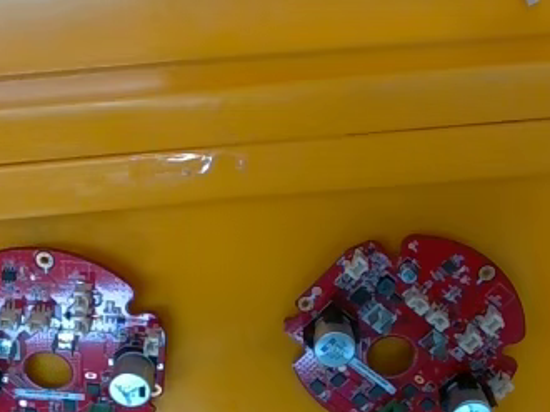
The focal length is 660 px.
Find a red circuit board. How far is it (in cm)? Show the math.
Position in the image: (432, 296)
Endpoints: (291, 317), (508, 346)
Size in pixels = √((508 - 291)² + (346 - 317)²) = 219 px
True size ≈ 8.7 cm
Distance = focal length × true size / size in pixels = 660 × 8.7 / 219 = 26.2 cm
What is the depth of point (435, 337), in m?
0.257
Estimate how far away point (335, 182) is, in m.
0.182
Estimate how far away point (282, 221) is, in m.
0.249
